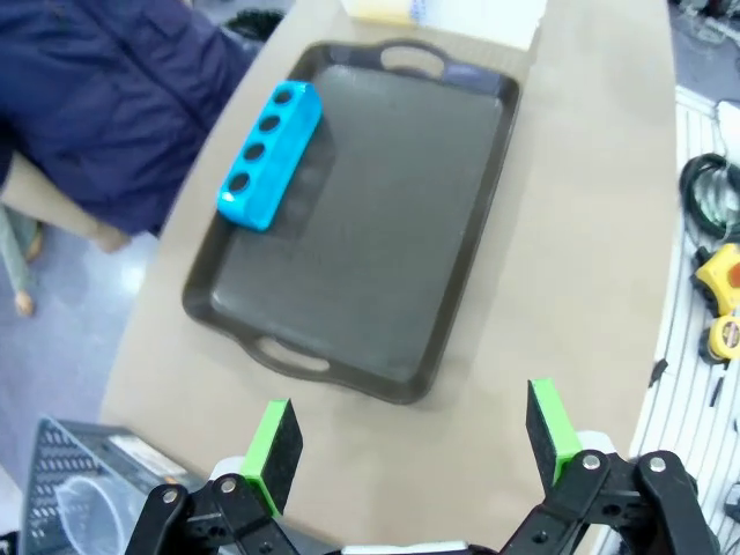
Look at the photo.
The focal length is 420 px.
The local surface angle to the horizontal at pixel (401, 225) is 0°.
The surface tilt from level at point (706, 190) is 3°.
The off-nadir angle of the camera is 17°.
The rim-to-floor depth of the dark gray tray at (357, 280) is 25 mm.
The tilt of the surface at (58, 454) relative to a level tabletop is 88°.
